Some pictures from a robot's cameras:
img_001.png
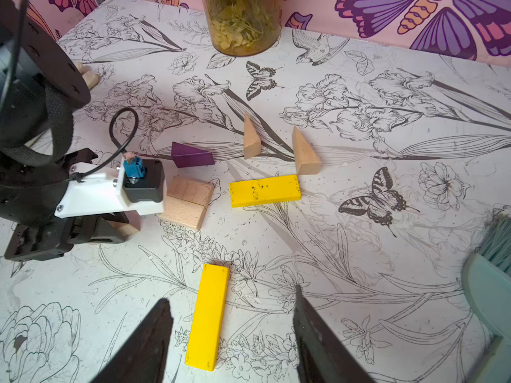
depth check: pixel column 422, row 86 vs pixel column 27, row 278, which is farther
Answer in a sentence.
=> Pixel column 422, row 86 is more distant.
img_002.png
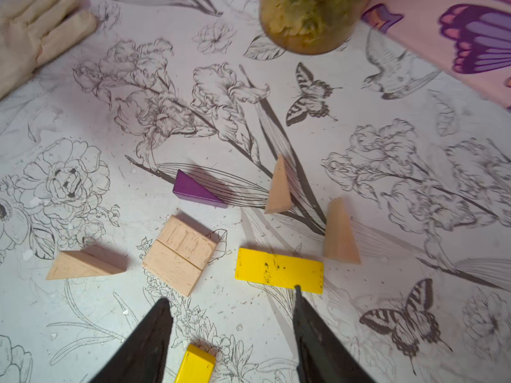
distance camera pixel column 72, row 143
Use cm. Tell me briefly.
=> 25 centimetres or so.
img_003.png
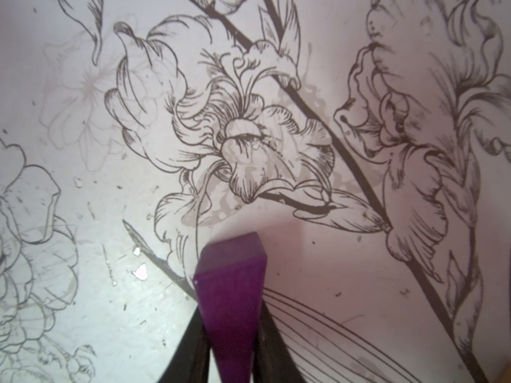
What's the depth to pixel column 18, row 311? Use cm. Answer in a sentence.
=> That's 9 centimetres.
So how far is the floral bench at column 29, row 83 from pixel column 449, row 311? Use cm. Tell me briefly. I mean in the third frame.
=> Looks like 22 centimetres.
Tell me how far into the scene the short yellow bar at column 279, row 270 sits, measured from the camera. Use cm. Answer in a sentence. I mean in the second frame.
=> It's about 23 centimetres away.
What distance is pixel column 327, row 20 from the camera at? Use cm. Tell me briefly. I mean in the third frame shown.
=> About 10 centimetres from the camera.
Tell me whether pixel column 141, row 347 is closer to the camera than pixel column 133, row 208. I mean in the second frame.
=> Yep
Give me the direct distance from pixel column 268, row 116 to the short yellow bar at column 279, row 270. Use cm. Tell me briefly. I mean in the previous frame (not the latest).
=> Estimated: 18 centimetres.
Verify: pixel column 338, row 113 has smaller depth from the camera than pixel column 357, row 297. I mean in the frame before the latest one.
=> Nope
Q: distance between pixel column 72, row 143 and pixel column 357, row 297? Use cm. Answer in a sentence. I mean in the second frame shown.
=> I'd say 38 centimetres.
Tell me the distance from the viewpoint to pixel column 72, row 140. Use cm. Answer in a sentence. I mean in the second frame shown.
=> It's about 25 centimetres away.
